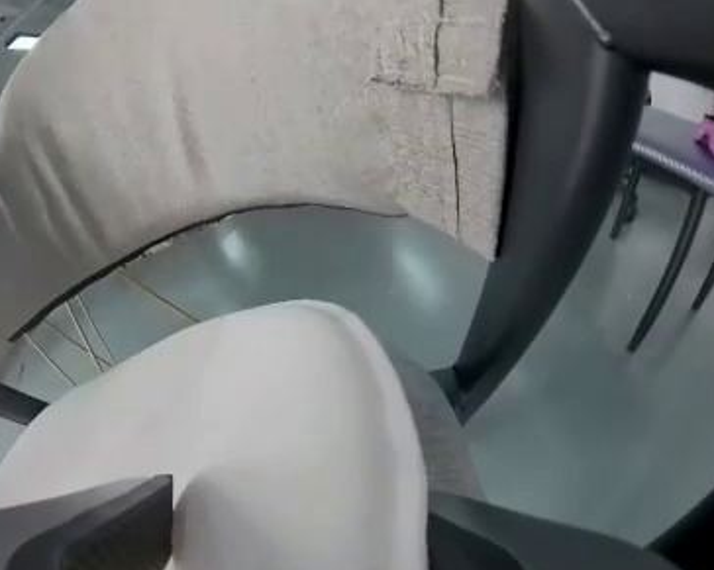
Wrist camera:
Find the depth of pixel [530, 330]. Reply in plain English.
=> Pixel [530, 330] has a depth from the camera of 13.3 centimeters.
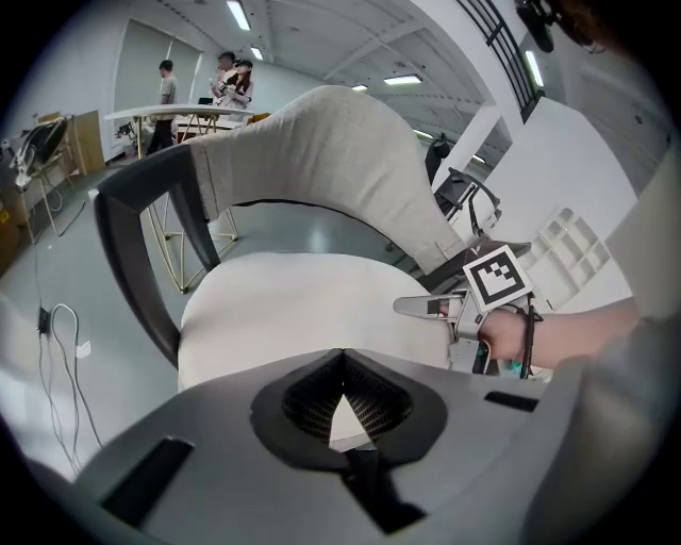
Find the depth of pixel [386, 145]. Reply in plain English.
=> Pixel [386, 145] has a depth from the camera of 29.0 centimeters.
